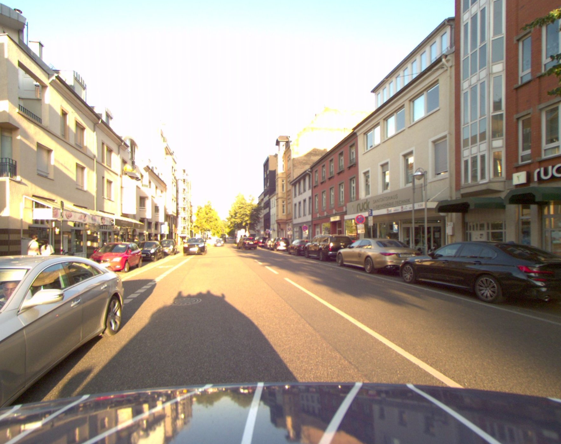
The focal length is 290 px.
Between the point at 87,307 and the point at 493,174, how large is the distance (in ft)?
44.9

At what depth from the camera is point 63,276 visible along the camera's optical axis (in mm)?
3592

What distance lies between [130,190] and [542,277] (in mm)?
29344

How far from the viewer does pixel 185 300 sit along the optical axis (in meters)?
7.38

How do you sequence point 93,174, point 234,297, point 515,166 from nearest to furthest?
point 234,297
point 515,166
point 93,174

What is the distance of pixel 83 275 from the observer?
402 centimetres

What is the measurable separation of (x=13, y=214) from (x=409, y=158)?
67.3 ft

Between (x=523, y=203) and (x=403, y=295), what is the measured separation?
5461 mm

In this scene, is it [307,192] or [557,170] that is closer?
[557,170]

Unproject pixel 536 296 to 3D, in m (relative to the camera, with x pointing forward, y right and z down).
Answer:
(6.14, 5.13, 1.50)

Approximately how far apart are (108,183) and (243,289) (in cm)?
2098

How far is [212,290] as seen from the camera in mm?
8728

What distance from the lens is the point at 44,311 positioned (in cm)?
263

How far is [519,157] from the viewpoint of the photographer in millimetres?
11213

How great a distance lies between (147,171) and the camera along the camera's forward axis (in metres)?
36.0

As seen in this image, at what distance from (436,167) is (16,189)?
20151 mm

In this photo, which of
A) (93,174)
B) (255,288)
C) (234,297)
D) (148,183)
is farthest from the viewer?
(148,183)

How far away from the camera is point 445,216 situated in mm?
14283

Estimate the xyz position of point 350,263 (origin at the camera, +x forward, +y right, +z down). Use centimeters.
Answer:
(1426, 333, 205)

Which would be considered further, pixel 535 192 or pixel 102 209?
pixel 102 209

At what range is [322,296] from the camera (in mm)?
7703

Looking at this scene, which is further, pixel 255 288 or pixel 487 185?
pixel 487 185

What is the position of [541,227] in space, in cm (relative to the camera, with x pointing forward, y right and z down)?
(1039, 871, 21)
